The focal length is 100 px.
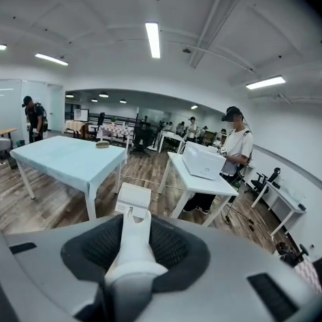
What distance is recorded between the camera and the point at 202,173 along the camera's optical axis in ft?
3.29

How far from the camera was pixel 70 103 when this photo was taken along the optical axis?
396.1 cm

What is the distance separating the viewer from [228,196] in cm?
98.1

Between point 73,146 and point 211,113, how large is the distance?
5288 mm

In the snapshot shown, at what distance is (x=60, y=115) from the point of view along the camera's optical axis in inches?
124.89

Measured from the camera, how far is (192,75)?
305.2 cm

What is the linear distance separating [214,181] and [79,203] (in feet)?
5.52

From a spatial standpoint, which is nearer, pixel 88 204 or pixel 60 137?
pixel 88 204

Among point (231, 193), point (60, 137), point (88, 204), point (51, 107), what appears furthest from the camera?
point (51, 107)

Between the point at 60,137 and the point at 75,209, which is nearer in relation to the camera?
the point at 75,209

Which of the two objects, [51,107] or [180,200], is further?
[51,107]

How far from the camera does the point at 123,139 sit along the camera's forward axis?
3.93m

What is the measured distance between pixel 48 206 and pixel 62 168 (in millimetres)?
909

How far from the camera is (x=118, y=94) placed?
418.2cm

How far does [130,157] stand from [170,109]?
3.05m

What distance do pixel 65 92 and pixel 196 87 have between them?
5.68 m

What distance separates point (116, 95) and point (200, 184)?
529.1 centimetres

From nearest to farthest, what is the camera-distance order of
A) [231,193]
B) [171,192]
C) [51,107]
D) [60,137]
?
[231,193] < [60,137] < [171,192] < [51,107]

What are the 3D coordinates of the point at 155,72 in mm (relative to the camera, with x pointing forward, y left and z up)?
(2982, 41, 3051)

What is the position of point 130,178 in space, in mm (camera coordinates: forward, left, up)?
(1967, 604, -342)

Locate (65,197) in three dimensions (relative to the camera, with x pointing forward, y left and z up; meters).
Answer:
(1.001, 1.312, -0.521)

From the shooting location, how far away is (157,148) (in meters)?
4.34

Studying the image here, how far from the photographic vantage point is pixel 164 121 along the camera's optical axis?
4699 millimetres
